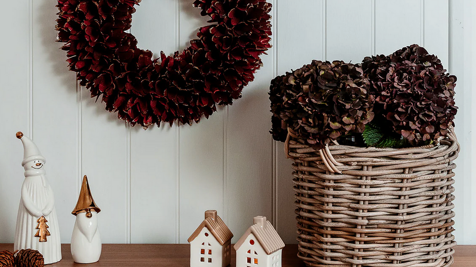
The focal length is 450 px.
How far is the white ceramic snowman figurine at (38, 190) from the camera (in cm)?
94.2
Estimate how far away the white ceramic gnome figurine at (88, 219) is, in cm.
93.8
